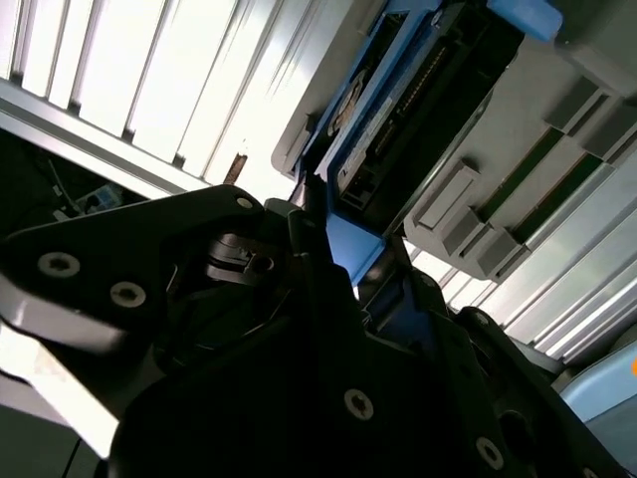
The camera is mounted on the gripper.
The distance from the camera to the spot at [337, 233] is 5 inches.
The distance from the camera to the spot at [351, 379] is 3 inches.
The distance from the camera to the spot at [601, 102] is 9 inches.
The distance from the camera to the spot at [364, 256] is 5 inches.
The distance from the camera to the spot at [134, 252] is 3 inches.
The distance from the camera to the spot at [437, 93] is 5 inches.
